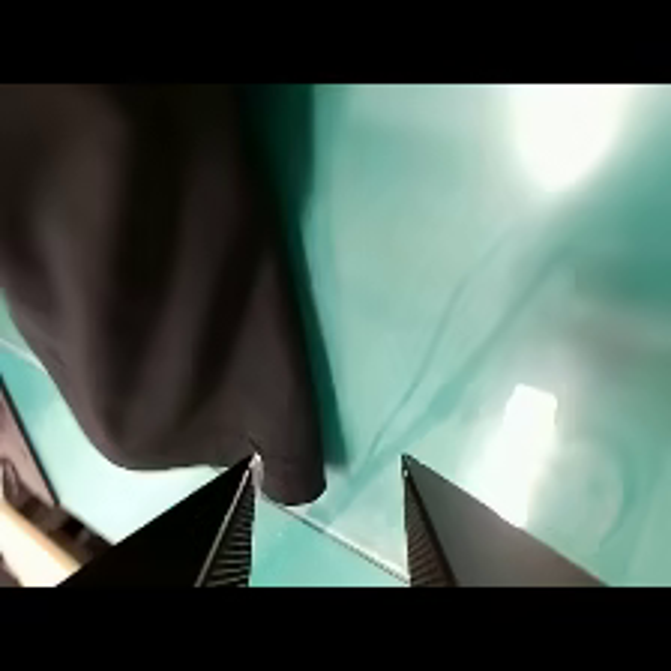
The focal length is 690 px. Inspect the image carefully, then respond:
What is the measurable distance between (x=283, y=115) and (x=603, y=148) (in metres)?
0.08

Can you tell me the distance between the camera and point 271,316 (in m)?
0.21

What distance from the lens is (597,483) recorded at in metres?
0.17

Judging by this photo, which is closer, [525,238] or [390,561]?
[525,238]

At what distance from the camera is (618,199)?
132 mm

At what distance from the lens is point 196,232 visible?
7.91 inches

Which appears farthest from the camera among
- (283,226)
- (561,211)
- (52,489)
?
(52,489)

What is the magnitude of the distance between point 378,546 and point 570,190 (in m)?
0.16

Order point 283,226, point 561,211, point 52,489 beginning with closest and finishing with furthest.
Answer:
point 561,211 → point 283,226 → point 52,489

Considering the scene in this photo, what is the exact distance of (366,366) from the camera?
0.673 ft

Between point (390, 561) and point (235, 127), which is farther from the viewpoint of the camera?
point (390, 561)

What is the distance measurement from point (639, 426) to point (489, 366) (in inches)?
1.45

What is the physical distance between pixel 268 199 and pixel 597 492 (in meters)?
0.12

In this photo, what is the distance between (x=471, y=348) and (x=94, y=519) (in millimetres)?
386

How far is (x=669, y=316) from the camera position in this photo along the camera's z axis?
13.8 centimetres

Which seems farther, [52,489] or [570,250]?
[52,489]

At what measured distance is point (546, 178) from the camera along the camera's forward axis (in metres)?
0.14

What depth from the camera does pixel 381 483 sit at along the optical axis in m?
0.23

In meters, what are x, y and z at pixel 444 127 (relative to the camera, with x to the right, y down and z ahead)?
(0.033, -0.052, 0.146)

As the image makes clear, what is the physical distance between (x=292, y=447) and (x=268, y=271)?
0.07 meters

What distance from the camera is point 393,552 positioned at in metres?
0.26

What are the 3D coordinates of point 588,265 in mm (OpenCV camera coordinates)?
(62, -22, 143)

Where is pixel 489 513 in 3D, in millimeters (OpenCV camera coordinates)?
(39, 28, 135)
